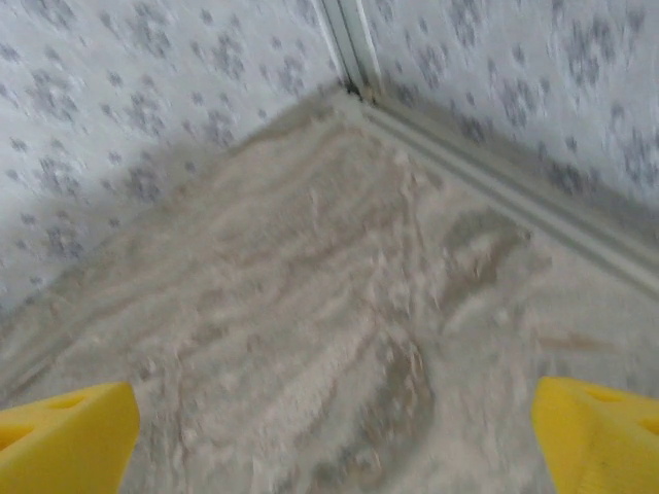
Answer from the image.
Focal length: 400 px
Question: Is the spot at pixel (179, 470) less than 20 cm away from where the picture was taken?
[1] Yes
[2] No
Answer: [2] No

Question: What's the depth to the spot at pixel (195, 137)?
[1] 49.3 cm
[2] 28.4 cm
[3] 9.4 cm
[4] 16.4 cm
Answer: [1] 49.3 cm

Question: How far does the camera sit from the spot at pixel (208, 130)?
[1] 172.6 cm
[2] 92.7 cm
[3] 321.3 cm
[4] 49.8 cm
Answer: [4] 49.8 cm

